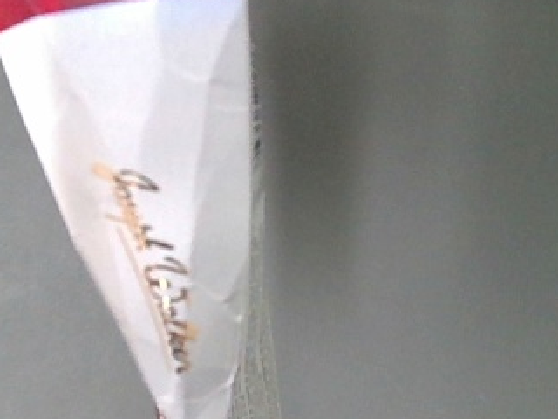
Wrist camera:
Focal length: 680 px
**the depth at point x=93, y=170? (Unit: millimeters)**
Its depth is about 123 mm.

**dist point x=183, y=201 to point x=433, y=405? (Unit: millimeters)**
It's about 481 mm.

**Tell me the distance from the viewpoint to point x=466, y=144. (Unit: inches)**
Maybe 20.8 in.

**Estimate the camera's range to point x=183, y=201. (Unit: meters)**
0.125 m.

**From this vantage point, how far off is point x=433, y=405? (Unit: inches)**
It's about 21.8 in away.

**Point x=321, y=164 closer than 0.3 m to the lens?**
no

